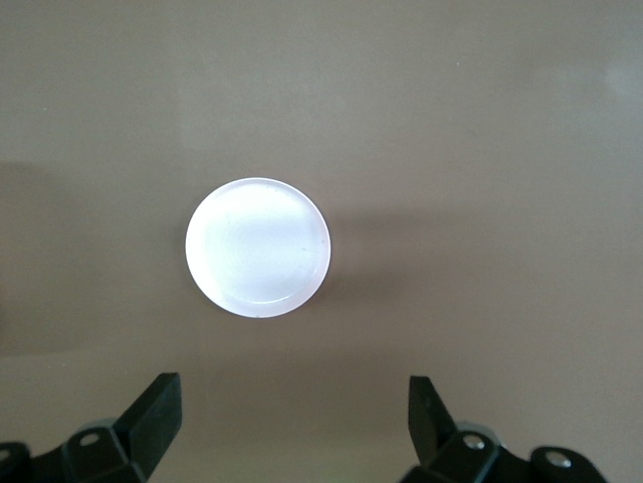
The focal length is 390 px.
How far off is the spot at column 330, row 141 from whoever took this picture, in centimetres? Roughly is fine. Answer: 49 cm.
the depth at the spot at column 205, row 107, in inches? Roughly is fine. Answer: Maybe 19 in.
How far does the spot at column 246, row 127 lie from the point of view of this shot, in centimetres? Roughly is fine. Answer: Depth: 48 cm.
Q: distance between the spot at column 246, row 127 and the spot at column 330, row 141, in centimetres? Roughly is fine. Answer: About 11 cm, straight-line.
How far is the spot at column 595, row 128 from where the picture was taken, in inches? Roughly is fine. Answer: The camera is 20 in from the spot at column 595, row 128.
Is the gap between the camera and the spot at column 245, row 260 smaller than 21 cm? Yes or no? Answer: no
